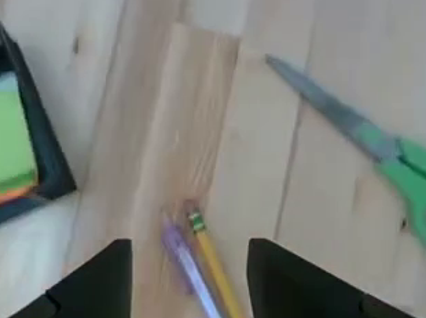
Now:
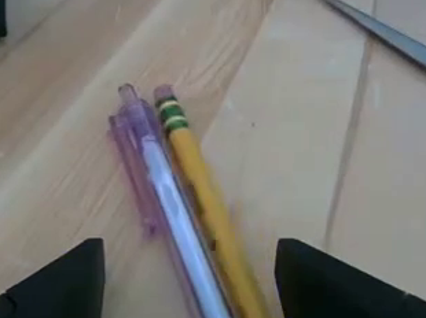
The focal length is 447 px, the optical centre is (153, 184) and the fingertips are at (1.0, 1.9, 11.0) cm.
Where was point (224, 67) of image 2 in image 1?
[207, 164]
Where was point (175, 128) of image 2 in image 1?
[199, 231]
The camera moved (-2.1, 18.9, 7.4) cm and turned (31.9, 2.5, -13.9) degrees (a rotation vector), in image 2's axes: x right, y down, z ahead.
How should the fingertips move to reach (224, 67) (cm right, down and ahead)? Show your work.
In image 1: (207, 164)
Lens distortion: small
Corrected for the turn = (207, 164) rotated by (-31.9, -2.5, 13.9) degrees = (164, 446)
Parallax in y = 446 - 67 = 379 px
Pixels from centre = 446 - 184 = 262 px
Depth = (focal length * move down - pixels from centre * move ahead) / parallax = (447 * 18.9 - 262 * 7.4) / 379 = (8448.3 - 1938.8) / 379 = 6509.5 / 379 = 17.2 cm
Right of the camera = (x - centre x) * depth / focal length = (224 - 153) * 17.2 / 447 = 2.7 cm
Down from the camera = (y - centre y) * depth / focal length = (67 - 184) * 17.2 / 447 = -4.5 cm
Offset = (right, down, depth) - fingertips = (2.7, -4.5, 17.2) - (1.0, 1.9, 11.0) = (1.7, -6.4, 6.2) cm
If I closed now, would that point be between the fingertips? no
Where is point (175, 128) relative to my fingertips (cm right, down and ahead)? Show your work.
In image 1: (199, 231)
Lens distortion: small
Corrected for the turn = (199, 231) rotated by (-31.9, -2.5, 13.9) degrees = (136, 539)
Parallax in y = 539 - 128 = 411 px
Pixels from centre = 539 - 184 = 355 px
Depth = (focal length * move down - pixels from centre * move ahead) / parallax = (447 * 18.9 - 355 * 7.4) / 411 = (8448.3 - 2627) / 411 = 5821.3 / 411 = 14.2 cm
Right of the camera = (x - centre x) * depth / focal length = (175 - 153) * 14.2 / 447 = 0.7 cm
Down from the camera = (y - centre y) * depth / focal length = (128 - 184) * 14.2 / 447 = -1.8 cm
Offset = (right, down, depth) - fingertips = (0.7, -1.8, 14.2) - (1.0, 1.9, 11.0) = (-0.3, -3.7, 3.2) cm
If I closed now, would that point be between the fingertips? no
